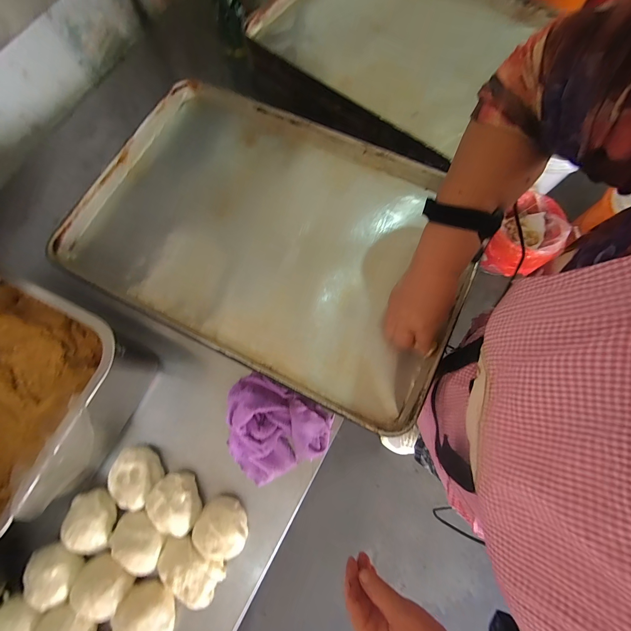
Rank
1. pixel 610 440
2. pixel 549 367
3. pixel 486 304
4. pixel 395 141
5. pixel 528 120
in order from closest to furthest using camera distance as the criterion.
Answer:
1. pixel 610 440
2. pixel 549 367
3. pixel 528 120
4. pixel 395 141
5. pixel 486 304

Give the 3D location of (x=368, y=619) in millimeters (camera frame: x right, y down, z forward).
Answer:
(54, 310, 309)

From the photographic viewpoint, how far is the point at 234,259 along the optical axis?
0.479 meters

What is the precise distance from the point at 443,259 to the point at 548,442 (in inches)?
8.11

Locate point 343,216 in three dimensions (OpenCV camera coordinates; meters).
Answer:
(0.046, -0.165, 0.502)

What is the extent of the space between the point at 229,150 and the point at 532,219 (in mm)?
1255

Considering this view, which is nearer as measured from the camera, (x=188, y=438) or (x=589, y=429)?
(x=589, y=429)

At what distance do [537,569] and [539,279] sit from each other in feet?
0.669

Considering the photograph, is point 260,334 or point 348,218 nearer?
point 260,334

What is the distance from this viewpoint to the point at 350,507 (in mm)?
1178

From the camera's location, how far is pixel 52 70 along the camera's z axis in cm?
59.7

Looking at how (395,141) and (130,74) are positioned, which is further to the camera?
(130,74)

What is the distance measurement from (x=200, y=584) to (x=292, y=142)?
67.2cm

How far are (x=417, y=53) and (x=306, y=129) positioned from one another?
0.285 meters

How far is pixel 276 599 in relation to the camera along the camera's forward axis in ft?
3.676

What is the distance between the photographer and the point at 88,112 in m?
0.646

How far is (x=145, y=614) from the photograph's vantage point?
376 millimetres

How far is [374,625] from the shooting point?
0.305 metres

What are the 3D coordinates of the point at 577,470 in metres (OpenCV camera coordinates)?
(0.158, 0.094, 0.183)

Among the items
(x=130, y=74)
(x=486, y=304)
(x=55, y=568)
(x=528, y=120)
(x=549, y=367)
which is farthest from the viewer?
(x=486, y=304)

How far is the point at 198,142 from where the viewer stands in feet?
1.740

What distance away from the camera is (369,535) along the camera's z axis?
1.140 metres

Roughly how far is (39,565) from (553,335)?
0.640 m
